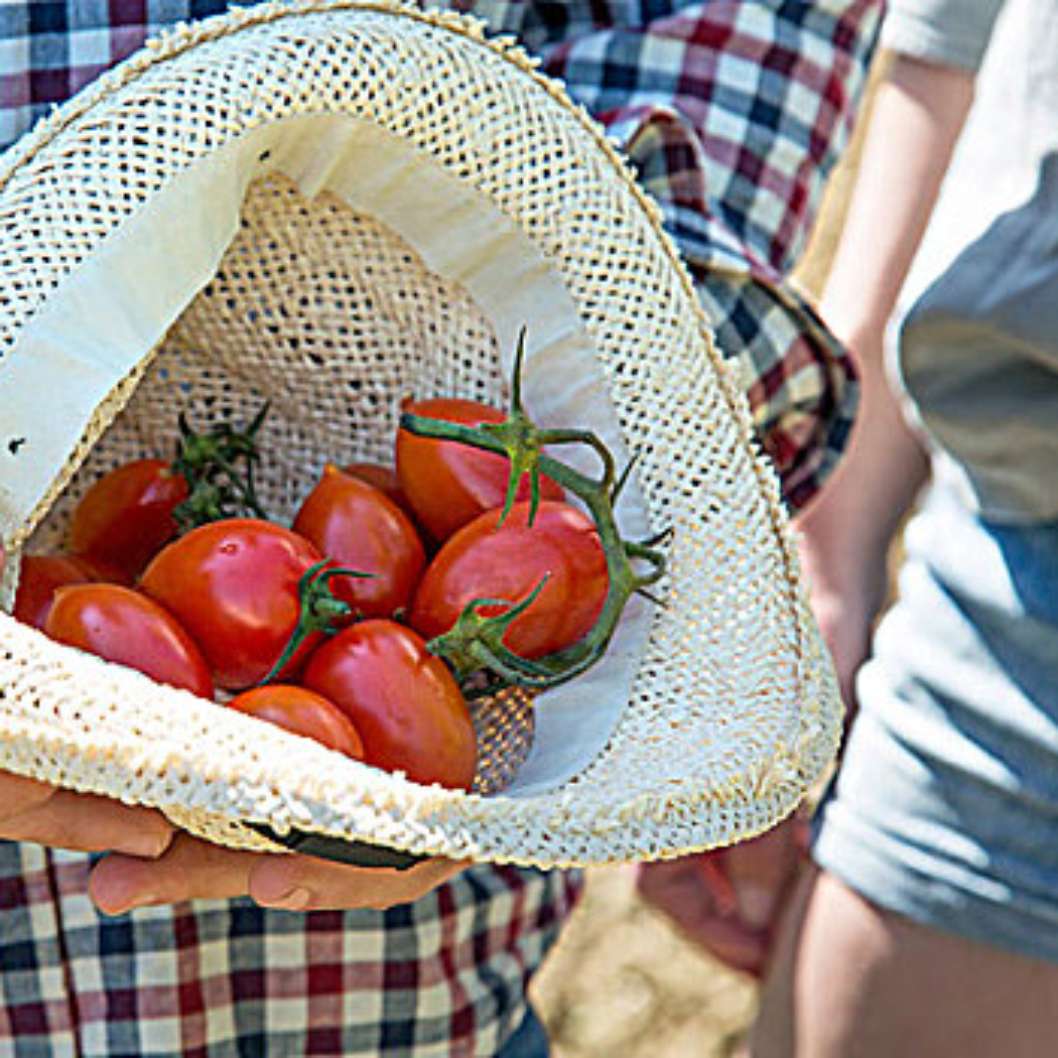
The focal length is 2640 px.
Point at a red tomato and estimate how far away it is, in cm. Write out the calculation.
Pixel: (518, 575)
Edge pixels: (418, 587), (606, 566)
Span in the image = √((606 - 418)² + (587 - 566)²) = 189 px
Real span ≈ 4.8 cm
Distance from the camera = focal length × real span / span in the image = 2640 × 4.8 / 189 = 67.0 cm
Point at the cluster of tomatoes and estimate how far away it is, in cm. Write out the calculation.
Pixel: (331, 587)
Edge pixels: (22, 581), (603, 593)
Span in the image = √((603 - 22)² + (593 - 581)²) = 581 px
Real span ≈ 14.8 cm
Distance from the camera = focal length × real span / span in the image = 2640 × 14.8 / 581 = 67.2 cm
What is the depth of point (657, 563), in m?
0.673
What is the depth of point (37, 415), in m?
0.631
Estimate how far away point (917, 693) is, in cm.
82.9
